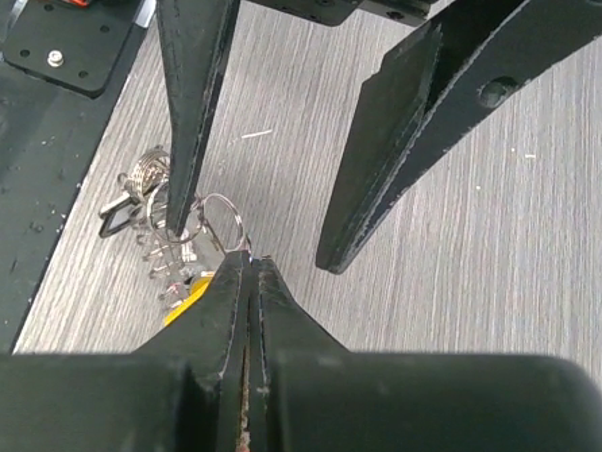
> I'd like the distance from the camera to point 290,251. I need it in metres. Answer in JSON.
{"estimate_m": 0.365}
> Point 491,231 is how far from point 529,217, in metres? Answer in JSON.
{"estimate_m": 0.041}
> distance from camera to point 529,217, in metres? Answer in JSON.
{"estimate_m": 0.444}
> Okay, point 560,305 versus point 564,31: which one's closer to the camera? Answer in JSON.
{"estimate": "point 564,31"}
> What's the distance between point 479,332 and point 463,154, in metres? Answer in JSON.
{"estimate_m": 0.142}
